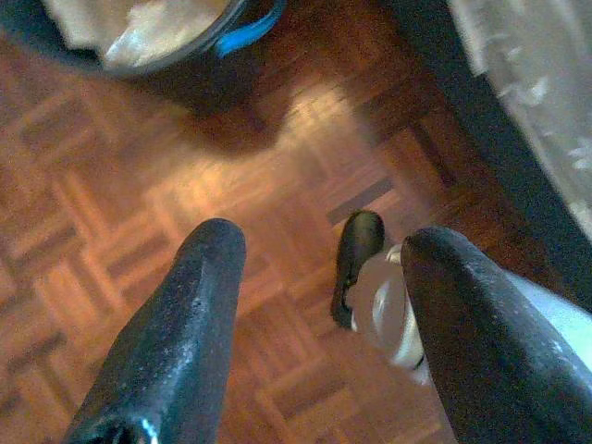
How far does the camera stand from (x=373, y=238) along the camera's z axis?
59.9 cm

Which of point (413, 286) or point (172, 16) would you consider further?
point (172, 16)

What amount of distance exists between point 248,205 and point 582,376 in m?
0.589

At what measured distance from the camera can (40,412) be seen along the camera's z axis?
65.4 cm

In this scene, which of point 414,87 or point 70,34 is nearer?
point 70,34

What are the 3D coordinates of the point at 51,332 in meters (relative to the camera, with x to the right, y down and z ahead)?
(-0.420, 0.197, 0.646)

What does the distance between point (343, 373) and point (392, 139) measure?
0.405 m

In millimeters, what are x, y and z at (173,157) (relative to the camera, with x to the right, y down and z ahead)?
(-202, -103, 628)

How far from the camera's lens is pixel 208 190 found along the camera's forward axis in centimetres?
62.8

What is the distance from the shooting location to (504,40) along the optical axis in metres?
0.371

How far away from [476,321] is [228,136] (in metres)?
0.596

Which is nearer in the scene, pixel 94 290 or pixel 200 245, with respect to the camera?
pixel 200 245

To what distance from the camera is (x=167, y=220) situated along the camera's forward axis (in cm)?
63.1

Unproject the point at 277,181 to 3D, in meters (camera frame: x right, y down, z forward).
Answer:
(-0.027, -0.062, 0.626)

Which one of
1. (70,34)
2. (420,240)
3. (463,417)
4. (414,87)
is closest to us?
(463,417)

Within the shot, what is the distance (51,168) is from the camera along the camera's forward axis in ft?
2.080

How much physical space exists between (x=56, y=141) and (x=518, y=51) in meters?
0.677

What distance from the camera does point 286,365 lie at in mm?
642

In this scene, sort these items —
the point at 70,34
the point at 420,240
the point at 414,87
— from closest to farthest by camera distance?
the point at 420,240 → the point at 70,34 → the point at 414,87

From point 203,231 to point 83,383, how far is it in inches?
28.19

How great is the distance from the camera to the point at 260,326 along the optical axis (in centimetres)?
63.8

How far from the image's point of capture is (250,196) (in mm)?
628

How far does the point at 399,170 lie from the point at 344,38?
0.775 feet
